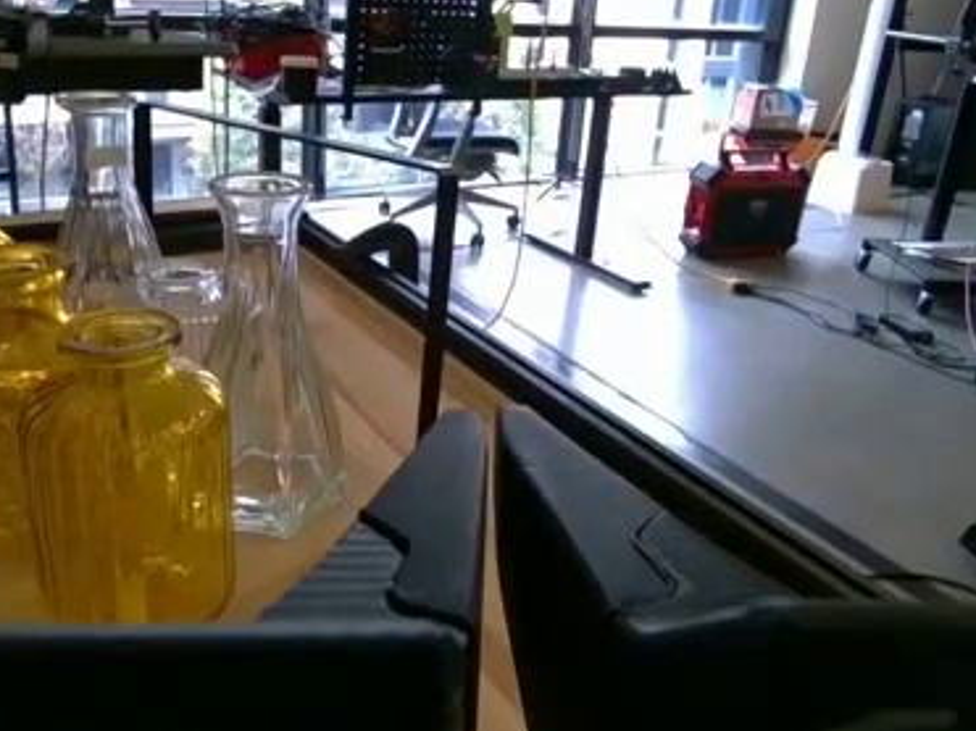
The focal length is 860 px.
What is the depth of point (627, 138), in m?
4.603
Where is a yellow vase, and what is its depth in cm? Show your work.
Position in the image: (122, 424)
Edge pixels: (25, 470), (230, 463)
Apparent size = √((230 - 25)² + (470 - 463)²) = 205 px
Physical size ≈ 6.0 cm
Distance = focal length · physical size / apparent size = 860 · 6.0 / 205 = 25.2 cm
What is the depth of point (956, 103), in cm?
389.1
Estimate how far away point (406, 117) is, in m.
3.662
